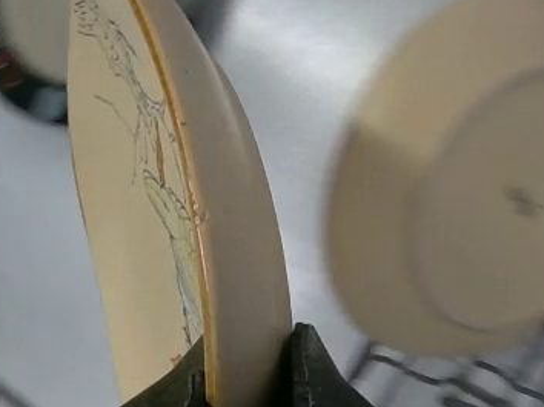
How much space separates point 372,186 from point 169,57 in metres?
0.16

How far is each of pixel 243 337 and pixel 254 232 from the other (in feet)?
0.07

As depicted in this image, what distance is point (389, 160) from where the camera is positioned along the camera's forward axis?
26.4 cm

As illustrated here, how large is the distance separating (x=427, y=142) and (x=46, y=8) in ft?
1.18

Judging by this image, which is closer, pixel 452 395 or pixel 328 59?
pixel 452 395

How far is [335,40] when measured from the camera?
417mm

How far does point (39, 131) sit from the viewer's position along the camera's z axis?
508mm

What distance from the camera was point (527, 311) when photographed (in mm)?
278

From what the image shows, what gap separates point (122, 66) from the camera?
7.37 inches

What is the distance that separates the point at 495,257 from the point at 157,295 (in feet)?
0.49

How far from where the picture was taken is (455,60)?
10.15 inches

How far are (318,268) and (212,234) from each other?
0.32 metres

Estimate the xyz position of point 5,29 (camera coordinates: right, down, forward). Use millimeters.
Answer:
(-212, -137, 496)

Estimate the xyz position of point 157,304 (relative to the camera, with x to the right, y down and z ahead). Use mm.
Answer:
(-40, 36, 210)

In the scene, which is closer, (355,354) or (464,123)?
(464,123)

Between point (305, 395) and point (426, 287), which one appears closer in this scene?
point (305, 395)

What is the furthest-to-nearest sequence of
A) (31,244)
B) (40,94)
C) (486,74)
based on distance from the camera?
(31,244) > (40,94) > (486,74)

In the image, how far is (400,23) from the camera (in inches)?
15.80

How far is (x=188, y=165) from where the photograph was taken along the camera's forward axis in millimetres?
108

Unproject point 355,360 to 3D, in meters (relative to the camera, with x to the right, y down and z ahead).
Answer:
(0.058, 0.110, 0.413)

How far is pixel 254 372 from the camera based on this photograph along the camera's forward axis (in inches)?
4.37

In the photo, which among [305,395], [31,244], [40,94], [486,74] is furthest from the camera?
[31,244]

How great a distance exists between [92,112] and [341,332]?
0.26 m
